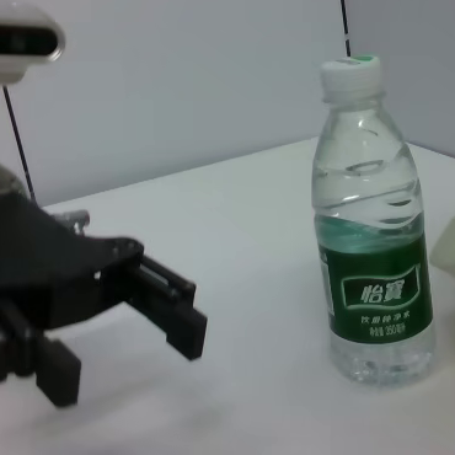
[request] Width across the bottle, please. No need to be exact.
[reply] 2 inches
[request] Figure out the length of the bottle. No need to be exact.
[reply] 7 inches
